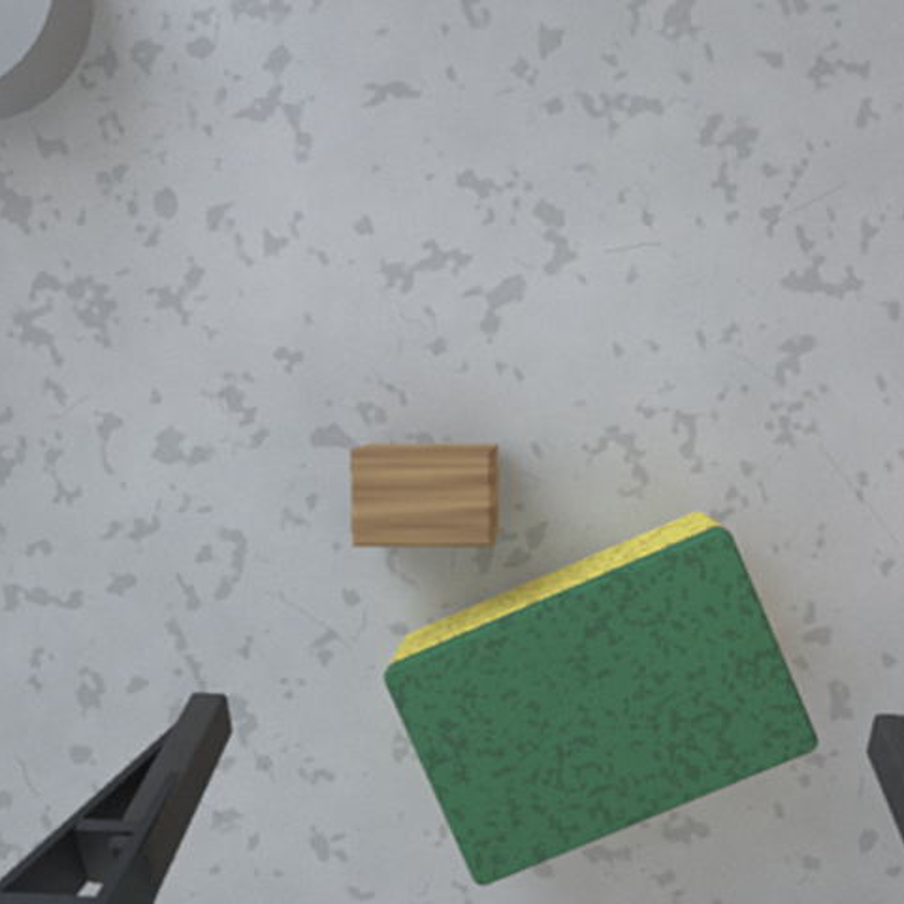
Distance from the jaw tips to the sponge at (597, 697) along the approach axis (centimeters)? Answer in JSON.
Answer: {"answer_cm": 6}
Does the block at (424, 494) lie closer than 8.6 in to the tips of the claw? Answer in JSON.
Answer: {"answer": true}
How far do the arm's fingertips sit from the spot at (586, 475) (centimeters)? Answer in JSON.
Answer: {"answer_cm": 12}
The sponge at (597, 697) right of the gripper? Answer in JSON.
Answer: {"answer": true}
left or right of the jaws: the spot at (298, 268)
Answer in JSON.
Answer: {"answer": "left"}
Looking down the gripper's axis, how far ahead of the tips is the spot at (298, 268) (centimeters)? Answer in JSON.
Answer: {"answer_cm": 13}
